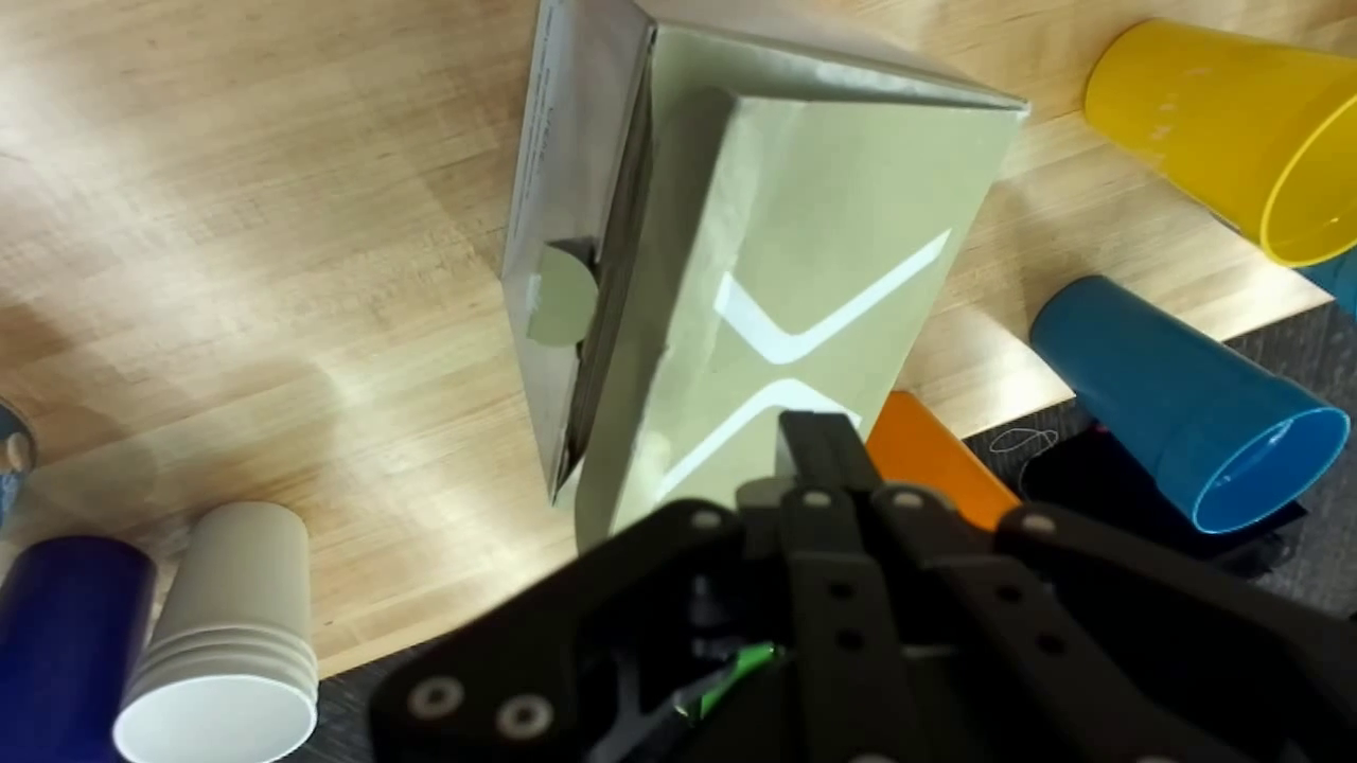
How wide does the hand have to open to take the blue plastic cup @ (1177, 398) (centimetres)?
around 7.9 centimetres

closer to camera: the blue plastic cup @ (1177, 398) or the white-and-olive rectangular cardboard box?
the white-and-olive rectangular cardboard box

